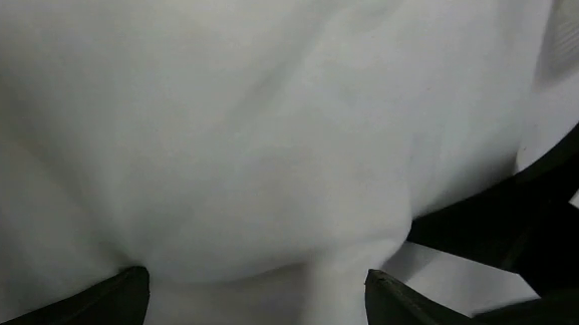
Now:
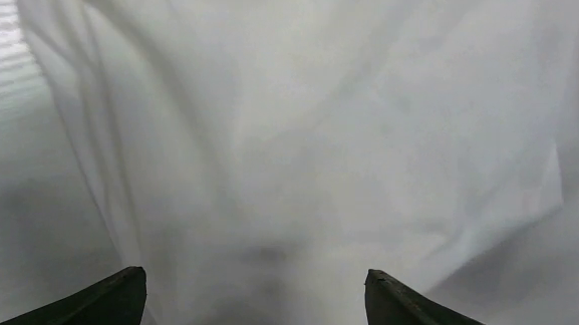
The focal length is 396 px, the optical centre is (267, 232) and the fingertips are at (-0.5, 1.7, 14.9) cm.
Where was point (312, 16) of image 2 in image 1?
[213, 2]
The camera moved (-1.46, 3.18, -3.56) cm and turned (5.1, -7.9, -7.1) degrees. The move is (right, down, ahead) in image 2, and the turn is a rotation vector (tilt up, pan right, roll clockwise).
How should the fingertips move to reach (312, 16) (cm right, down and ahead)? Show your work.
Same point in image 1: (213, 2)
Lens distortion: small
With the camera's turn undone = (213, 2) rotated by (-5.1, 7.9, 7.1) degrees = (294, 46)
Disparity in y = 46 − 16 = 30 px
Pixels from centre = 46 − 232 = -186 px
Depth = (focal length × move down − pixels from centre × move ahead) ÷ disparity = (396 × 3.18 − (-186) × (-3.56)) ÷ 30 = (1259.28 − 662.16) ÷ 30 = 597.12 ÷ 30 = 19.9 cm
Right of the camera ≈ 2.3 cm
Down from the camera ≈ -11.0 cm
From the fingertips = (right, down, depth) − fingertips = (2.3, -11.0, 19.9) − (-0.5, 1.7, 14.9) = (2.8, -12.7, 5.0) cm
Between the fingers? no
